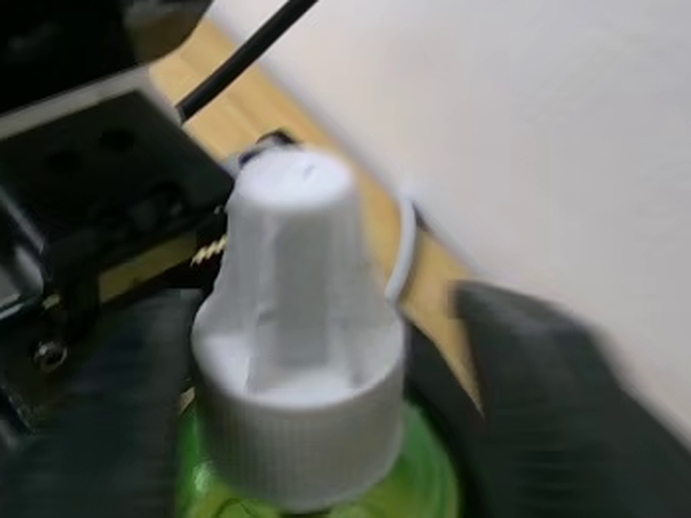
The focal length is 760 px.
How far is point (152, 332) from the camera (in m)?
0.080
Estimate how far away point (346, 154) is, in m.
0.441
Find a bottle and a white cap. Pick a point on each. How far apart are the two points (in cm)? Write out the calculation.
Bottle: pixel (318, 497), depth ≈ 9.7 cm
White cap: pixel (295, 330), depth ≈ 8.8 cm
Offset across the image ≈ 2.3 cm
Depth offset = 9.7 − 8.8 = 0.9 cm
Straight-line distance = √(offset across the image² + depth offset²) = √(2.3² + 0.9²) = 2.5 cm
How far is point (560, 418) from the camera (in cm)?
7.2
